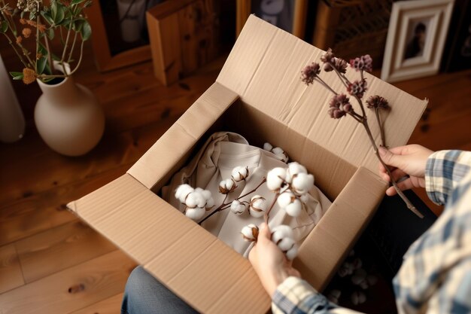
Please tell me whether the white ceramic vase located at [68, 117] or the dried plant arrangement located at [357, 92] is farther from the camera.
The white ceramic vase is the farther one.
Tell me how far into the scene the cardboard box flap located at [308, 105] sits, measured from the camera.
149 centimeters or so.
Tell which of the white ceramic vase located at [68, 117] and the cardboard box flap located at [308, 105] is physically bigger.
The cardboard box flap comes out bigger.
Could you tell me the width of the white ceramic vase located at [68, 117]?
About 16 centimeters across.
How long would the dried plant arrangement located at [357, 92] be if I held it up to a ruler?
Around 33 centimeters long.
